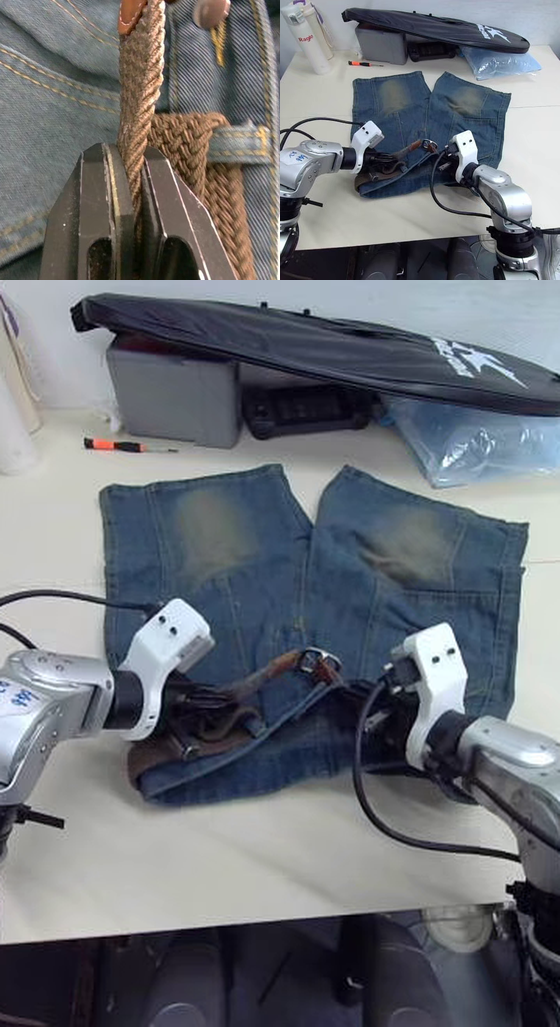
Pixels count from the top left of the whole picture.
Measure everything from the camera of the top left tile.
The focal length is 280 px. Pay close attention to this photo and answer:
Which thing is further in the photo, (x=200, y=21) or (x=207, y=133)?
(x=200, y=21)

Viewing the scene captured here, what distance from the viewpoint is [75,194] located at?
65 millimetres

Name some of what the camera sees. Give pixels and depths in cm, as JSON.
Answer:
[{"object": "braided belt", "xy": [141, 91], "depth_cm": 7.3}]

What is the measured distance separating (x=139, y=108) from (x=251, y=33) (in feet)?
0.22

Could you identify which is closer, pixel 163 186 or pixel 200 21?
pixel 163 186

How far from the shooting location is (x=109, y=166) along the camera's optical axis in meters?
0.07

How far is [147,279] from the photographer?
0.06 meters

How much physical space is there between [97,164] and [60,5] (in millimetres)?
96

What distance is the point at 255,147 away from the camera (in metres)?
0.10

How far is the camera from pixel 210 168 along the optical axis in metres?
0.10

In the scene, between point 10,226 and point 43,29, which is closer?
point 10,226

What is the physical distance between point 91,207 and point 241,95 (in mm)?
76

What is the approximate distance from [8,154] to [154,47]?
0.225ft

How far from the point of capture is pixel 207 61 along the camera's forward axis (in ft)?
0.39

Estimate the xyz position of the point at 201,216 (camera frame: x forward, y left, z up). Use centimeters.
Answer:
(6.4, -1.4, -1.7)

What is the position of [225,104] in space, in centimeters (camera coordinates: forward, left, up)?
(11.2, -3.4, 1.4)

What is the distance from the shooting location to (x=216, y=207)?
95mm

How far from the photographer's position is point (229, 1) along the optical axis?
0.12 meters
